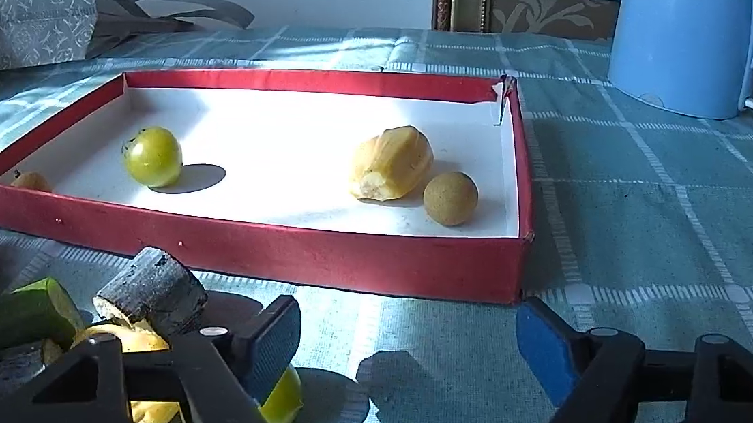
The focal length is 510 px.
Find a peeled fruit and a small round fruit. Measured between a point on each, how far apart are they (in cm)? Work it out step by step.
Peeled fruit: at (391, 163), depth: about 26.8 cm
Small round fruit: at (449, 197), depth: about 24.7 cm
Gap in the image plane: about 3.4 cm
Depth gap = 26.8 - 24.7 = 2.1 cm
Straight-line distance = sqrt(gap in the image plane^2 + depth gap^2) = sqrt(3.4^2 + 2.1^2) = 4.0 cm
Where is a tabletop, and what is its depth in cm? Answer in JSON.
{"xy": [719, 221], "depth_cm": 27.1}
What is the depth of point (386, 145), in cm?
27.7
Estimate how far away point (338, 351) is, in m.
0.188
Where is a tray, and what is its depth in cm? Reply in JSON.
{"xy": [346, 252], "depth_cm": 20.0}
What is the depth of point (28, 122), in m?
0.377
